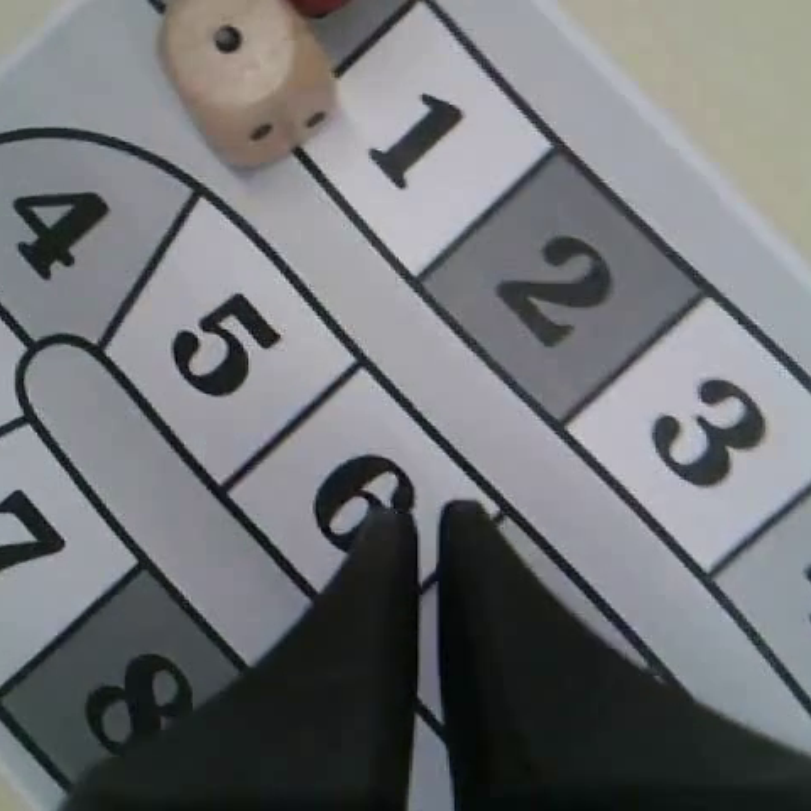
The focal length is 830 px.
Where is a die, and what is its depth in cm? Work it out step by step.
Location: (249, 73)
Opposite edges: (185, 104), (309, 29)
Size in pixels = √((309 − 185)² + (104 − 29)²) = 145 px
Physical size ≈ 2.9 cm
Depth = focal length × physical size ÷ size in pixels = 830 × 2.9 ÷ 145 = 16.6 cm
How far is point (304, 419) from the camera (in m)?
0.193
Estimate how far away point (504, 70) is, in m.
0.194
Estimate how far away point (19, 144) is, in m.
0.199
